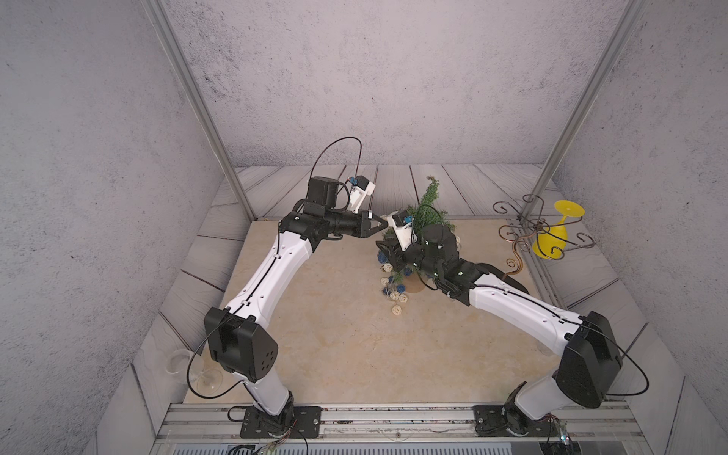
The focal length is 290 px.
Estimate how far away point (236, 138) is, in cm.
99.3
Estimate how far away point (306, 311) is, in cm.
96.1
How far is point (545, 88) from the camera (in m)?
0.88
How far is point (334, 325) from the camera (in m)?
0.93
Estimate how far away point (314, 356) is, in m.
0.87
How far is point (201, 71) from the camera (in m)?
0.83
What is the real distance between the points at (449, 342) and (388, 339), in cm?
19.0
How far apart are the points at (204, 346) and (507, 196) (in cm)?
124.0
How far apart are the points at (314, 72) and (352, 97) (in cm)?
13.1
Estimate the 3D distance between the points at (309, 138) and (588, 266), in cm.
101.2
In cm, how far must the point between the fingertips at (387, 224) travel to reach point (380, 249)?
6.8
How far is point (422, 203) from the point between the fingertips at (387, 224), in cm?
10.9
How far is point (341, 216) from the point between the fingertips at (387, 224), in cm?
14.0
